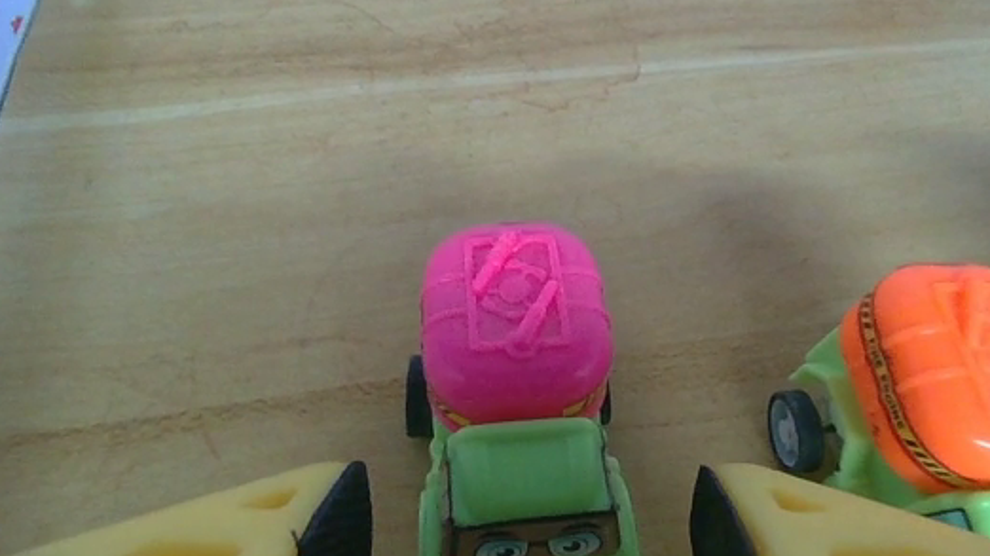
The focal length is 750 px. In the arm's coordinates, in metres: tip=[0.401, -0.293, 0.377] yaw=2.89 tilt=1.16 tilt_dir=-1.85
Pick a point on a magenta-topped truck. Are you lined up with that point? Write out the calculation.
Magenta-topped truck: at (516, 431)
Going straight down, the gripper lands at: (534, 452)
Offset right in the image ≈ -0.002 m
Offset up in the image ≈ 0.001 m
Image right, in the arm's axes = (cos(yaw), sin(yaw)) = (cos(2.89), sin(2.89)) = (-0.969, 0.249)
Image up, in the arm's axes = (-sin(yaw), cos(yaw)) = (-0.249, -0.969)
Move = offset right × image right + offset up × image up = -0.002 × (-0.969, 0.249) + 0.001 × (-0.249, -0.969) = (0.002, -0.001) m
Goal = tip + move = (0.401, -0.293) + (0.002, -0.001) = (0.403, -0.294) m
Length of the move = √(0.002² + (-0.001)²) = 0.002 m
Lined up (within 0.02 m)? 0.002 < 0.02, so yes
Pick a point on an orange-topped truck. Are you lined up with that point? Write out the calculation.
Orange-topped truck: at (954, 384)
Going straight down, the gripper lands at: (534, 452)
Offset right in the image ≈ 0.051 m
Offset up in the image ≈ 0.006 m
Image right, in the arm's axes = (cos(yaw), sin(yaw)) = (cos(2.89), sin(2.89)) = (-0.969, 0.249)
Image up, in the arm's axes = (-sin(yaw), cos(yaw)) = (-0.249, -0.969)
Move = offset right × image right + offset up × image up = 0.051 × (-0.969, 0.249) + 0.006 × (-0.249, -0.969) = (-0.051, 0.007) m
Goal = tip + move = (0.401, -0.293) + (-0.051, 0.007) = (0.350, -0.286) m
Length of the move = √((-0.051)² + 0.007²) = 0.051 m
Lined up (within 0.02 m)? 0.051 ≥ 0.02, so no
